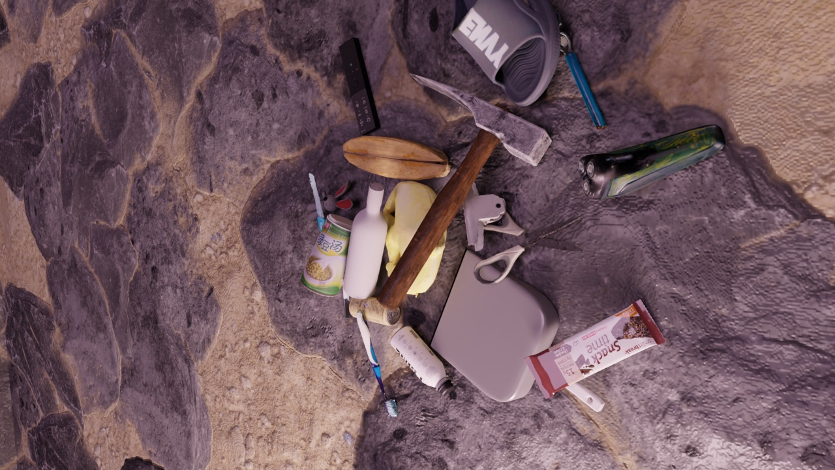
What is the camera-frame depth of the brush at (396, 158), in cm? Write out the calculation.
Edge pixels: (343, 150), (450, 167)
Actual size across the line of sight ≈ 16.2 cm
Apparent size = √((450 - 343)² + (167 - 150)²) = 108 px
Focal length ≈ 600 px
Depth = focal length × actual size / apparent size = 600 × 16.2 / 108 = 90.0 cm
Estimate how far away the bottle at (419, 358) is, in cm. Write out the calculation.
Edge pixels: (397, 330), (454, 398)
Actual size across the line of sight ≈ 13.2 cm
Apparent size = √((454 - 397)² + (398 - 330)²) = 89 px
Depth = focal length × actual size / apparent size = 600 × 13.2 / 89 = 89.0 cm
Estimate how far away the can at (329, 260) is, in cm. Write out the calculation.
Edge pixels: (343, 216), (317, 294)
Actual size across the line of sight ≈ 13.0 cm
Apparent size = √((343 - 317)² + (294 - 216)²) = 82 px
Depth = focal length × actual size / apparent size = 600 × 13.0 / 82 = 95.1 cm
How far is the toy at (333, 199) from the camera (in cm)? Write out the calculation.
Edge pixels: (307, 210), (352, 184)
Actual size across the line of sight ≈ 8.6 cm
Apparent size = √((352 - 307)² + (210 - 184)²) = 52 px
Depth = focal length × actual size / apparent size = 600 × 8.6 / 52 = 99.2 cm
